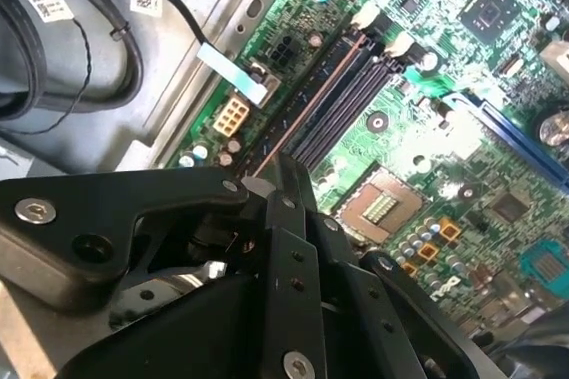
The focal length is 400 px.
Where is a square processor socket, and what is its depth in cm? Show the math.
Position in the image: (382, 206)
Opposite edges: (357, 232), (403, 184)
Span in pixels = √((403 − 357)² + (232 − 184)²) = 66 px
Physical span ≈ 4.0 cm
Distance from the camera = focal length × physical span ÷ span in pixels = 400 × 4.0 ÷ 66 = 24.2 cm
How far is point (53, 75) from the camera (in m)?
0.208
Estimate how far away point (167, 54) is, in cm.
20.6
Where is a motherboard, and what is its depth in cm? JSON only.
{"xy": [424, 74], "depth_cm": 20.1}
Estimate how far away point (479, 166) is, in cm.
22.7
